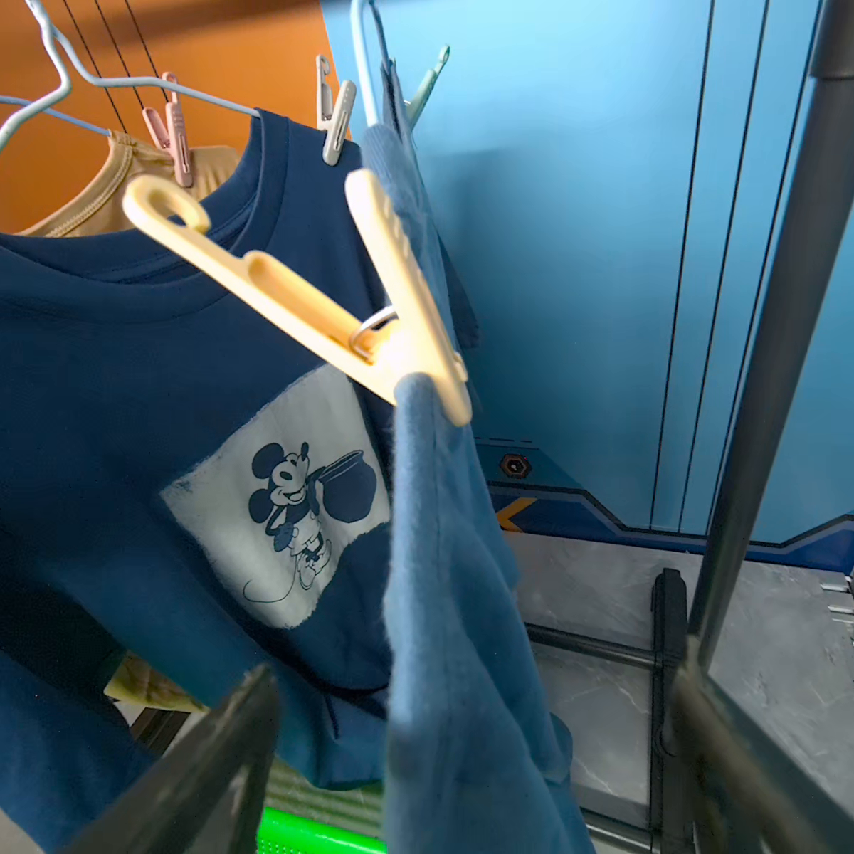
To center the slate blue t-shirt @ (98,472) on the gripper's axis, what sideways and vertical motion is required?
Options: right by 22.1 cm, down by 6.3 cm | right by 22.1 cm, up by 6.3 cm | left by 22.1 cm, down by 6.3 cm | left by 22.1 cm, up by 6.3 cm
left by 22.1 cm, down by 6.3 cm
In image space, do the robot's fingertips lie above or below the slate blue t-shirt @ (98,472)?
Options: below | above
below
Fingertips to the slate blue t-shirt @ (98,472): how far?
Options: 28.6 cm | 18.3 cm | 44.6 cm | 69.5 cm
28.6 cm
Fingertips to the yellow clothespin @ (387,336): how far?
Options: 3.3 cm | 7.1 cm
7.1 cm
